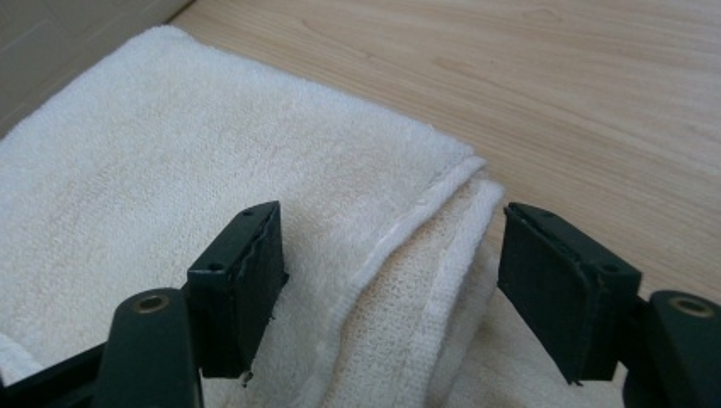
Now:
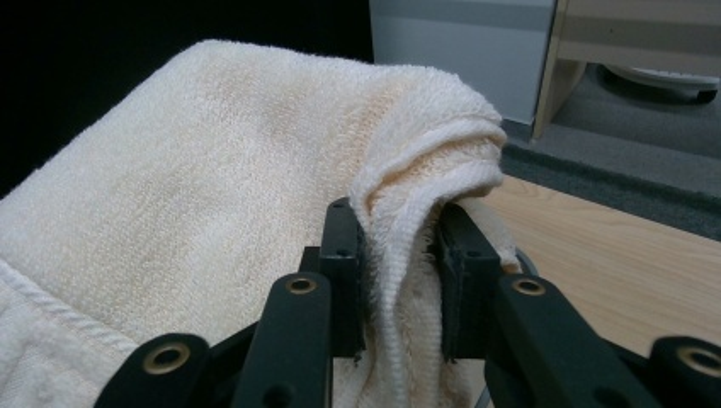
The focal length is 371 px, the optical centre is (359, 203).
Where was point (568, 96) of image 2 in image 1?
out of view
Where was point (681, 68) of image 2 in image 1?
out of view
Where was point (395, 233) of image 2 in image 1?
moved
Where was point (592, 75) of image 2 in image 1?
out of view
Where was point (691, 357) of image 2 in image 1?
on the gripper
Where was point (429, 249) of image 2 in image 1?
moved
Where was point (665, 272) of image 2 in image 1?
out of view
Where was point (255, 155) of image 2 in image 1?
moved
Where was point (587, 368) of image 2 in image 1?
on the gripper
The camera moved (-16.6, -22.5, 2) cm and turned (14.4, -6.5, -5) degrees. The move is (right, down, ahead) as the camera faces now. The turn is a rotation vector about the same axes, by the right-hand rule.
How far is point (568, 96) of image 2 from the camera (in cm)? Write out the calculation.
Match in image 1: out of view, so can't triangulate
Depth ≈ 158.1 cm
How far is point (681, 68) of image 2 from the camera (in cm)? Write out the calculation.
Match in image 1: out of view, so can't triangulate
Depth ≈ 103.4 cm
